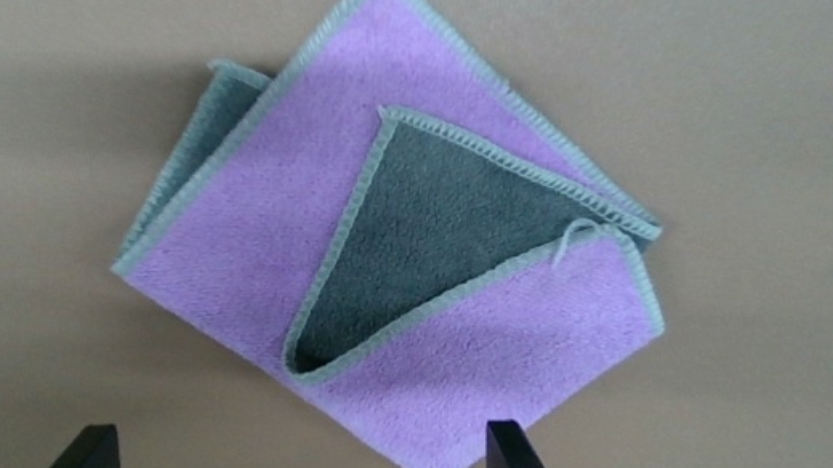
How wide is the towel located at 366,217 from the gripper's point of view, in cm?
That'd be about 17 cm.

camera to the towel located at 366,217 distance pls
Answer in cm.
About 22 cm.

